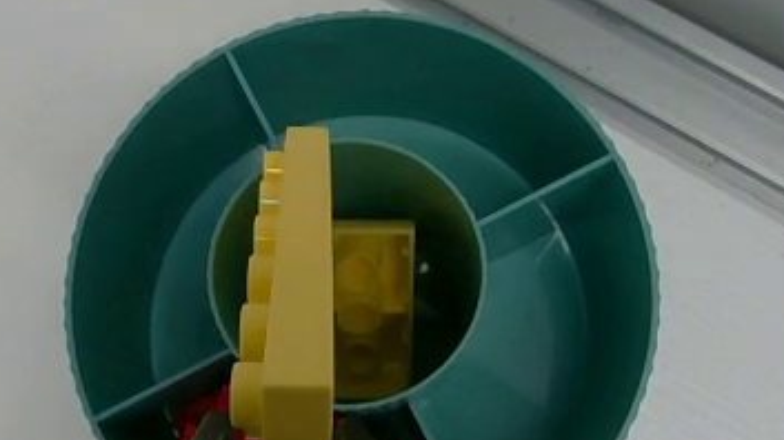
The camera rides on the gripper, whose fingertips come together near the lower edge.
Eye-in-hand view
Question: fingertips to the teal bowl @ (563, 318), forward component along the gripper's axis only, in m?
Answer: 0.096 m

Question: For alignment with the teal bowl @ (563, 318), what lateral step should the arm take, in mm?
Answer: right 87 mm

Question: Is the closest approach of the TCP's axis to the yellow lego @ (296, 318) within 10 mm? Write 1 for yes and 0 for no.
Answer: 0

